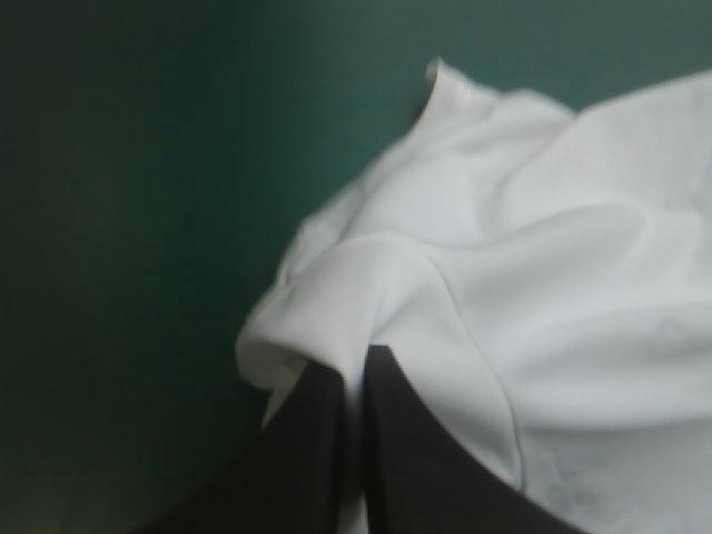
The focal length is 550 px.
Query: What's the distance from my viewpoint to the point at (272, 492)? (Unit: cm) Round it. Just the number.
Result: 7
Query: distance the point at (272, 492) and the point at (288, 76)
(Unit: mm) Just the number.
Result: 361
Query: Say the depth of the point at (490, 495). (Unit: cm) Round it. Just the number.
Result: 7
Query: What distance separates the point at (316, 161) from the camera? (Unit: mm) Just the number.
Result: 363
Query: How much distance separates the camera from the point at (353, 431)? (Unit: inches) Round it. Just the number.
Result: 4
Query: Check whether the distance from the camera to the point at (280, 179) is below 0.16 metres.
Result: No.
